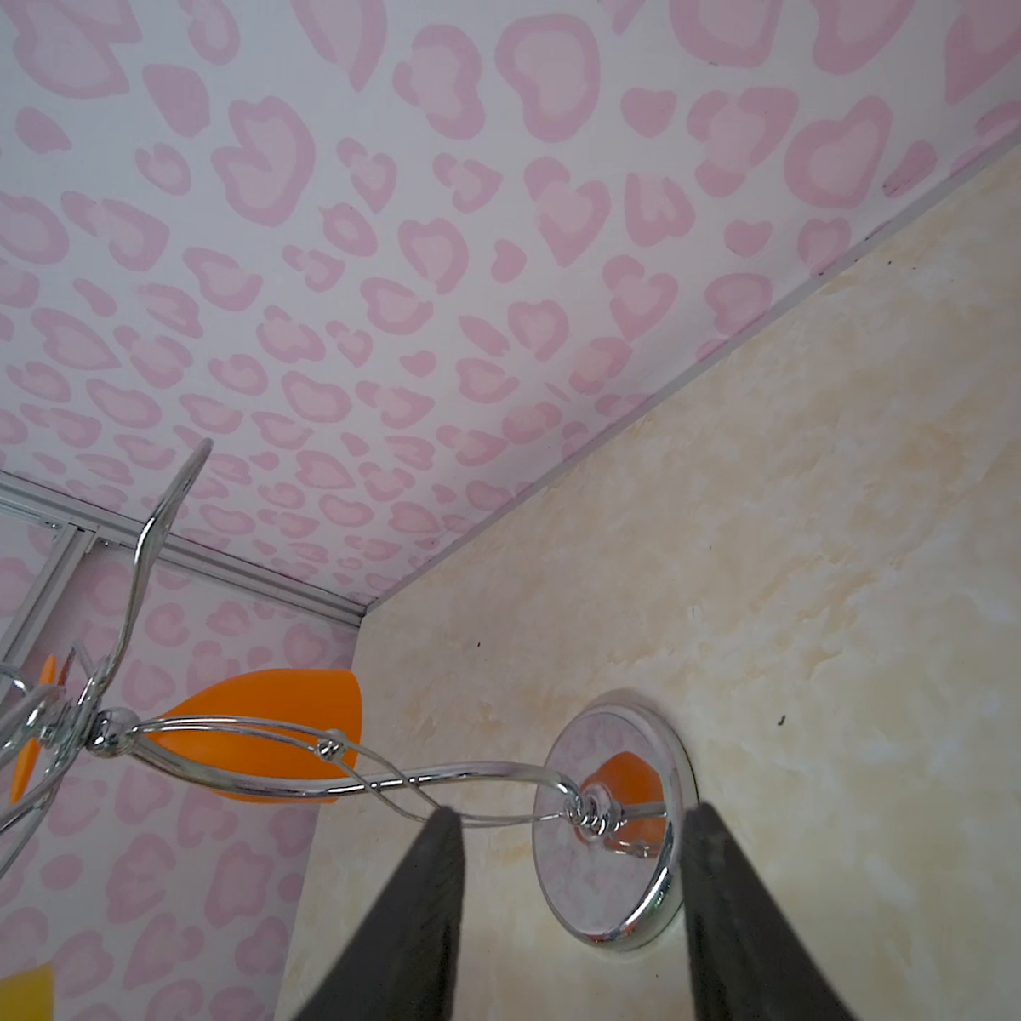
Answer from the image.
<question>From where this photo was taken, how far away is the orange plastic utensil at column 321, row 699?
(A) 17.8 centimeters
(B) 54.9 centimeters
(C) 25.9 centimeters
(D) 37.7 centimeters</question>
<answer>(D) 37.7 centimeters</answer>
